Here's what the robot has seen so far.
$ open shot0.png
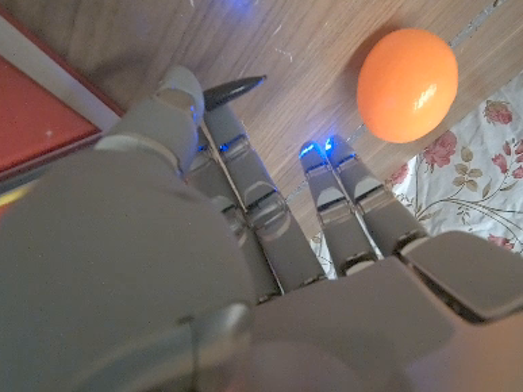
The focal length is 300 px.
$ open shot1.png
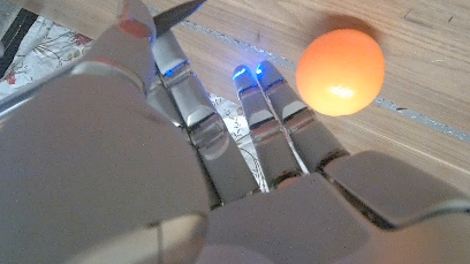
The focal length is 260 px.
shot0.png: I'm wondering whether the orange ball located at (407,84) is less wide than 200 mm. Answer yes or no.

yes

